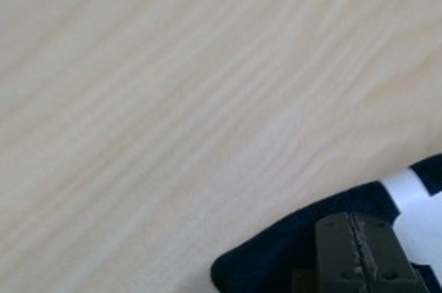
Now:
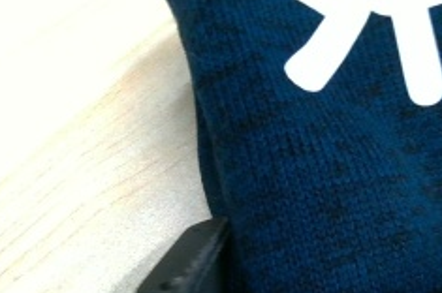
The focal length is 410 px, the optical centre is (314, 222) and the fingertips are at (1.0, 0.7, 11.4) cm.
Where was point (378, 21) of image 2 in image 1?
[373, 190]
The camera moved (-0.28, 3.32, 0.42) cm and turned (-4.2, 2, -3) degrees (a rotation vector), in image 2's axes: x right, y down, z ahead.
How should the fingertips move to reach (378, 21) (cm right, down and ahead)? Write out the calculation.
In image 1: (373, 190)
Lens distortion: small
Without the rotation = (373, 190) rotated by (4.2, -2, 3) degrees = (361, 163)
Parallax in y = 163 - 21 = 142 px
Pixels from centre = 163 - 222 = -59 px
Depth = (focal length · move down - pixels from centre · move ahead) / parallax = (410 · 3.32 - (-59) · 0.42) / 142 = (1361.2 - (-24.78)) / 142 = 1385.98 / 142 = 9.8 cm
Right of the camera = (x - centre x) · depth / focal length = (378 - 314) · 9.8 / 410 = 1.5 cm
Down from the camera = (y - centre y) · depth / focal length = (21 - 222) · 9.8 / 410 = -4.8 cm
From the fingertips = (right, down, depth) - fingertips = (1.5, -4.8, 9.8) - (1.0, 0.7, 11.4) = (0.5, -5.5, -1.6) cm
Between the fingers? no
